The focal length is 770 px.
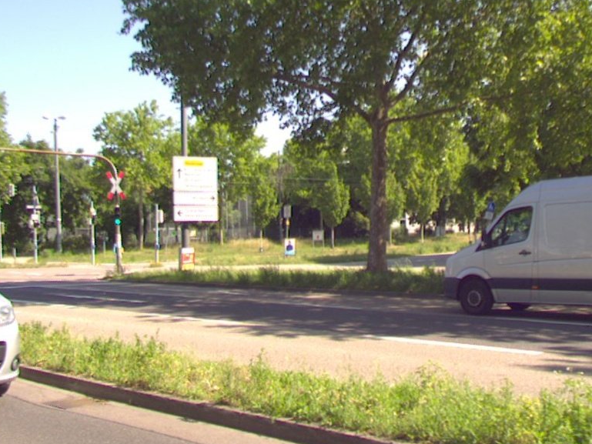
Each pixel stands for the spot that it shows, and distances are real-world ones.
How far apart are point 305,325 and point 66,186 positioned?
63.3 meters

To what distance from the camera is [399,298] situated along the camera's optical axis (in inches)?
815

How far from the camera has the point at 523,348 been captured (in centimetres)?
1134

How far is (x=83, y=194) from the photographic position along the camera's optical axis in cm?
7528

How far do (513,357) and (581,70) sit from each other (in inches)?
463

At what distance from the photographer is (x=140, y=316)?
18.0 meters

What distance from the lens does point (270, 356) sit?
10.8 metres

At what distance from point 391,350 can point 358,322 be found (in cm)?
445

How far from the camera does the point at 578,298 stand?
1339 cm

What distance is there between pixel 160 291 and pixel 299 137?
7656mm

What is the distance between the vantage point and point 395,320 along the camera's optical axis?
1589 cm

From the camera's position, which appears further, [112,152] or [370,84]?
[112,152]

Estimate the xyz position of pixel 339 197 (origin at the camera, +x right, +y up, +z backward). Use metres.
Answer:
(3.91, 2.08, -67.39)

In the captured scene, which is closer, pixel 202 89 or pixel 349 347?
pixel 349 347

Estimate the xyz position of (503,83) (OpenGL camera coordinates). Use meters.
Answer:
(6.16, 3.98, -22.48)

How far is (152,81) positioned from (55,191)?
45.5 meters

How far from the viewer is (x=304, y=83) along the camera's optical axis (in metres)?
26.7

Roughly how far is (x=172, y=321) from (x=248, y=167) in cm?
5712

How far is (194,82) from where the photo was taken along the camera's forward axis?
78.5 ft

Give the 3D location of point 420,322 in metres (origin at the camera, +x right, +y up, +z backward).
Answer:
(2.53, -1.98, -15.30)

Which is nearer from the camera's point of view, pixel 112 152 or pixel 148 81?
pixel 148 81

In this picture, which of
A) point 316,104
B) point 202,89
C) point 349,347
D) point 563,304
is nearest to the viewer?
point 349,347

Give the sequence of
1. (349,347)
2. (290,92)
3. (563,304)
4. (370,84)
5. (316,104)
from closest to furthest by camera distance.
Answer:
(349,347)
(563,304)
(370,84)
(290,92)
(316,104)
